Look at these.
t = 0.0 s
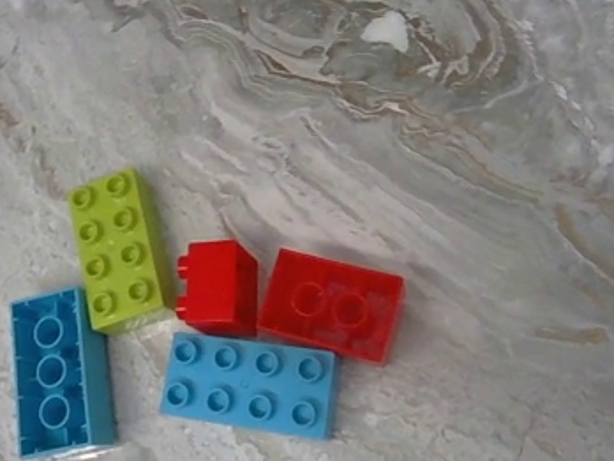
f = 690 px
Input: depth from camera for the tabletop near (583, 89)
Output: 281 mm
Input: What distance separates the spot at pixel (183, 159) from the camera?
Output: 308 mm
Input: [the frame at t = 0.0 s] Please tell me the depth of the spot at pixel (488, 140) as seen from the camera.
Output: 282 mm
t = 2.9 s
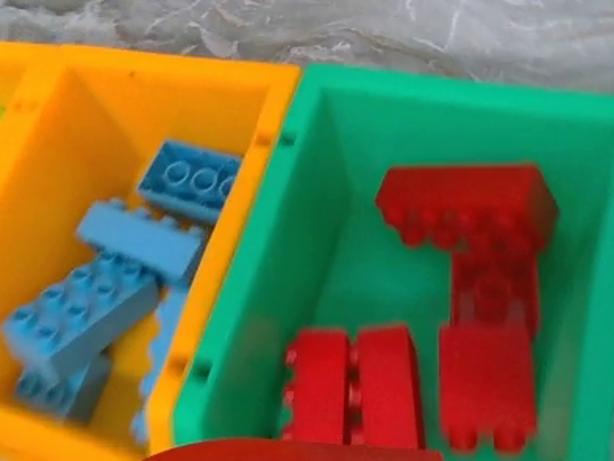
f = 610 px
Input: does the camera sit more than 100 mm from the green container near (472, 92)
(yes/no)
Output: yes
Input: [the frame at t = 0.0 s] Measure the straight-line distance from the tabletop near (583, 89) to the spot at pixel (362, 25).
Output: 96 mm
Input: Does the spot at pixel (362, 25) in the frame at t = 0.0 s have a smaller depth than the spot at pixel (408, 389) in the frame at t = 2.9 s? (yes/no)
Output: no
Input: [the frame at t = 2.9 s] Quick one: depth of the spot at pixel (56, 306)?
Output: 260 mm
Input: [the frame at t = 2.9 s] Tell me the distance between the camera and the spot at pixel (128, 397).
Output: 272 mm
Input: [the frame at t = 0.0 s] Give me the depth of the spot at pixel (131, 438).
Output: 274 mm
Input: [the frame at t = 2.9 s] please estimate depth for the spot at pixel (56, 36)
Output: 405 mm
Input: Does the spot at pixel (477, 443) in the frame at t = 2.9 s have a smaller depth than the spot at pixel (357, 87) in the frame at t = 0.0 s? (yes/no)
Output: yes
